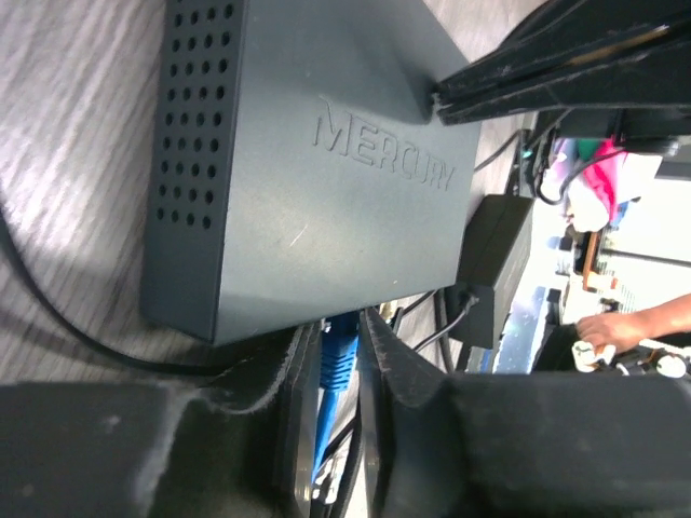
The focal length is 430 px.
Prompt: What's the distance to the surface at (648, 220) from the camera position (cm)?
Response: 351.1 cm

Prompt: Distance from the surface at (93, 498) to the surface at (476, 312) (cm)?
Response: 27.4 cm

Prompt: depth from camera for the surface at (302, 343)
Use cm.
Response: 10.4 cm

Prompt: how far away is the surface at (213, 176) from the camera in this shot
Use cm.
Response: 8.4 cm

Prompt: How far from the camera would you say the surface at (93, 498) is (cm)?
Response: 2.9 cm

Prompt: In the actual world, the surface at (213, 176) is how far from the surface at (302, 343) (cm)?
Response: 4.5 cm

